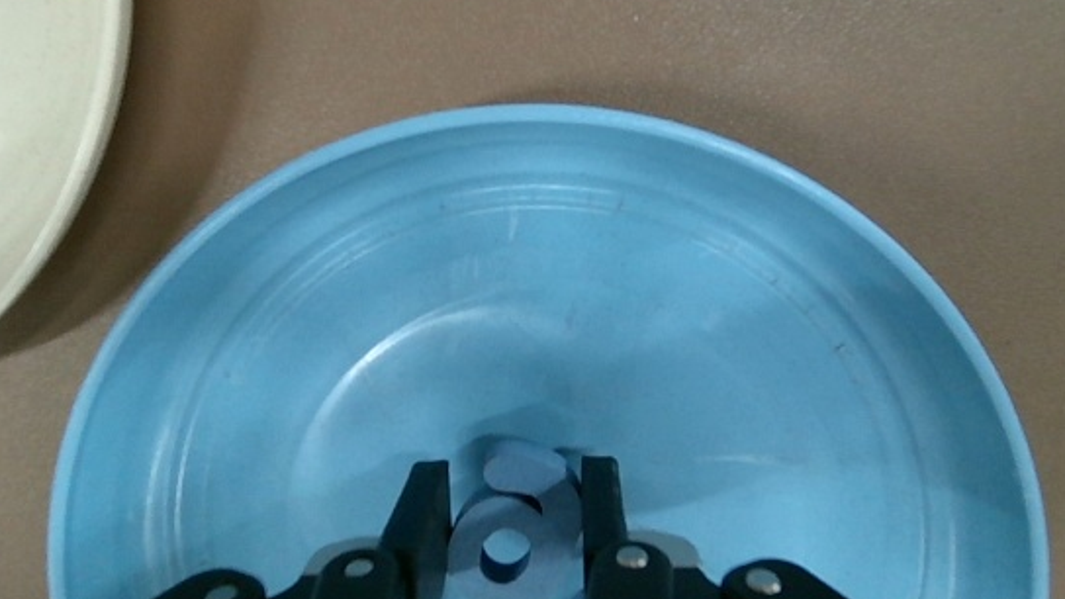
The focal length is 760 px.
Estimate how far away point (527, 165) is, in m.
0.149
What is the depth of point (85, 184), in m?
0.144
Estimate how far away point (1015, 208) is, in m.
0.162
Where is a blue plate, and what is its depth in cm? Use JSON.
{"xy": [572, 278], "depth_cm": 16.1}
